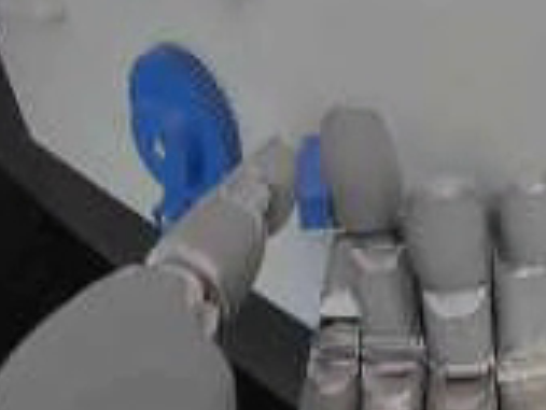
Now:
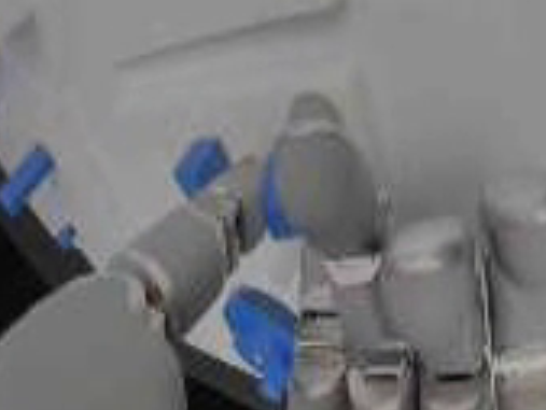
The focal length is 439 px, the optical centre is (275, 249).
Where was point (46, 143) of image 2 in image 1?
out of view
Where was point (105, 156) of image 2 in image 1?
out of view
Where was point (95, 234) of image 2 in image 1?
out of view
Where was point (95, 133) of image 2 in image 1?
out of view
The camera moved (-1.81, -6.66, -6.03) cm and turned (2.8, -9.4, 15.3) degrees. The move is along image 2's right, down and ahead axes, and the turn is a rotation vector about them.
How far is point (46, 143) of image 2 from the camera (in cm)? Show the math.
Match in image 1: out of view, so can't triangulate
Depth by eye ≈ 24.3 cm
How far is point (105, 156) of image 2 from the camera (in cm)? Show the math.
Match in image 1: out of view, so can't triangulate
Depth by eye ≈ 23.7 cm
